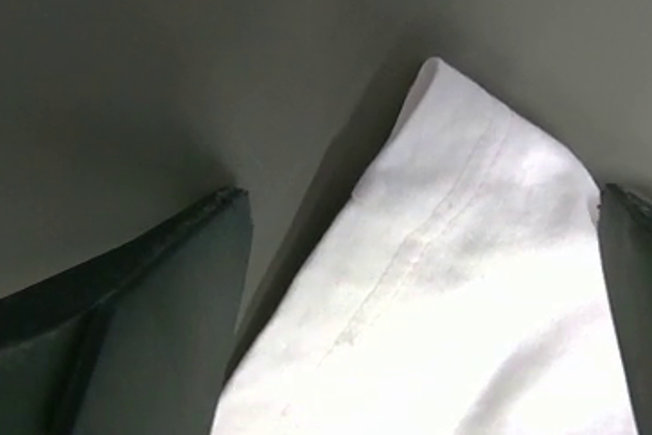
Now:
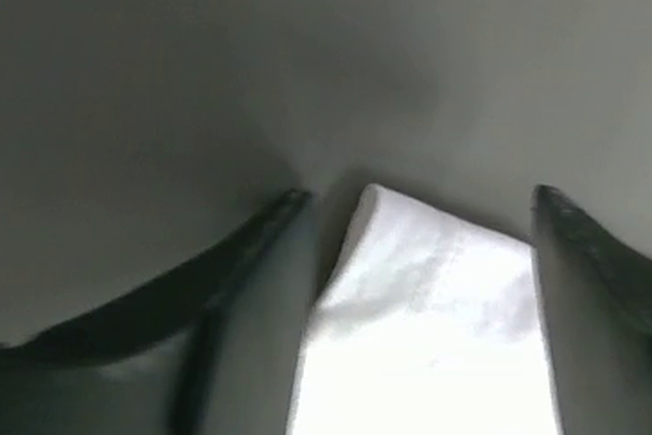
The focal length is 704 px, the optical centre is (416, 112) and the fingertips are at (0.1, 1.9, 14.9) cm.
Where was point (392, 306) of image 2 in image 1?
[442, 177]
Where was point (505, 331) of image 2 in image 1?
[544, 223]
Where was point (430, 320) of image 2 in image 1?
[476, 199]
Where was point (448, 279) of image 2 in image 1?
[497, 159]
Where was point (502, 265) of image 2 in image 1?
[546, 159]
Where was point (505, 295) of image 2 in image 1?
[547, 189]
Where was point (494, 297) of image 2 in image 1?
[537, 189]
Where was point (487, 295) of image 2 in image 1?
[531, 185]
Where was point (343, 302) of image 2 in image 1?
[396, 167]
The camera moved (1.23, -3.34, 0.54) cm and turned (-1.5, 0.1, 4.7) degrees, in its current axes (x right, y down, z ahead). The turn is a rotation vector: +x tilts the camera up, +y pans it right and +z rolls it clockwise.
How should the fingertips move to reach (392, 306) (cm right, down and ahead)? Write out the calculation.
Same point in image 1: (442, 177)
Lens distortion: small
With the camera's turn undone = (442, 177) rotated by (1.5, -0.1, -4.7) degrees = (445, 156)
Shift in y = 156 − 306 = -150 px
Pixels from centre = 156 − 112 = 44 px
Depth = (focal length × move down − pixels from centre × move ahead) ÷ shift = (704 × (-3.34) − 44 × 0.54) ÷ (-150) = (-2351.36 − 23.76) ÷ (-150) = -2375.12 ÷ (-150) = 15.8 cm
Right of the camera = (x − centre x) × depth ÷ focal length = (392 − 416) × 15.8 ÷ 704 = -0.5 cm
Down from the camera = (y − centre y) × depth ÷ focal length = (306 − 112) × 15.8 ÷ 704 = 4.4 cm
From the fingertips = (right, down, depth) − fingertips = (-0.5, 4.4, 15.8) − (0.1, 1.9, 14.9) = (-0.6, 2.5, 0.9) cm
Between the fingers? no
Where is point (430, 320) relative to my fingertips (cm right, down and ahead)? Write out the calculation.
Same point in image 1: (476, 199)
Lens distortion: small
With the camera's turn undone = (476, 199) rotated by (1.5, -0.1, -4.7) degrees = (481, 175)
Shift in y = 175 − 320 = -145 px
Pixels from centre = 175 − 112 = 63 px
Depth = (focal length × move down − pixels from centre × move ahead) ÷ shift = (704 × (-3.34) − 63 × 0.54) ÷ (-145) = (-2351.36 − 34.02) ÷ (-145) = -2385.38 ÷ (-145) = 16.5 cm
Right of the camera = (x − centre x) × depth ÷ focal length = (430 − 416) × 16.5 ÷ 704 = 0.3 cm
Down from the camera = (y − centre y) × depth ÷ focal length = (320 − 112) × 16.5 ÷ 704 = 4.9 cm
From the fingertips = (right, down, depth) − fingertips = (0.3, 4.9, 16.5) − (0.1, 1.9, 14.9) = (0.2, 3.0, 1.6) cm
Between the fingers? no
